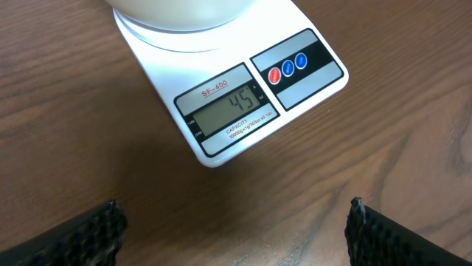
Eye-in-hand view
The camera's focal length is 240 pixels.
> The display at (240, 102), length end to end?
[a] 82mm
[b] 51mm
[b]
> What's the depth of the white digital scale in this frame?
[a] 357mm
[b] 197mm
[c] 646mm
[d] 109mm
[b]
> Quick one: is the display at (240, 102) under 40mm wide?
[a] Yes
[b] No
[a]
